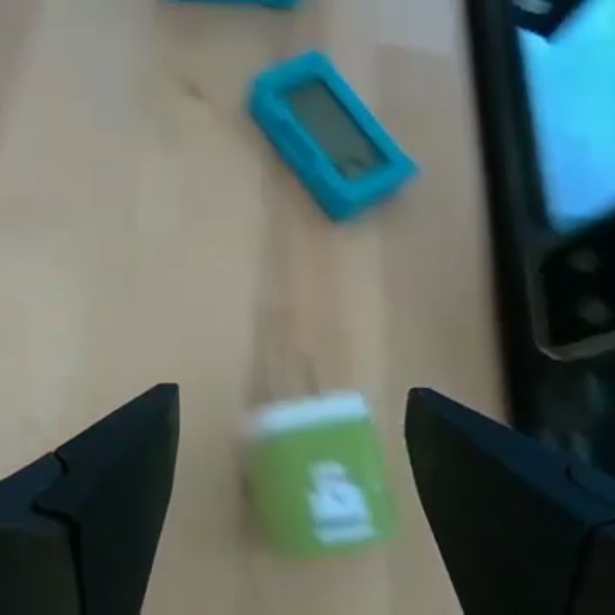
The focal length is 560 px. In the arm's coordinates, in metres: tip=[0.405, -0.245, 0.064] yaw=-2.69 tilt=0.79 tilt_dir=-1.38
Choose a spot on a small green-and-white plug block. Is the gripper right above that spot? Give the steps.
Small green-and-white plug block: at (318, 484)
Spot straight below the gripper: (218, 460)
Offset right in the image: about 0.019 m
Offset up in the image: about -0.011 m
Image right, in the arm's axes = (cos(yaw), sin(yaw)) = (cos(-2.69), sin(-2.69)) = (-0.900, -0.436)
Image up, in the arm's axes = (-sin(yaw), cos(yaw)) = (0.436, -0.900)
Move = offset right * image right + offset up * image up = 0.019 * (-0.900, -0.436) + (-0.011) * (0.436, -0.900) = (-0.022, 0.002) m
Target = tip + move = (0.405, -0.245) + (-0.022, 0.002) = (0.383, -0.243) m
Distance to move = sqrt((-0.022)^2 + 0.002^2) = 0.022 m
Lined up (within 0.02 m)? 0.022 >= 0.02, so no
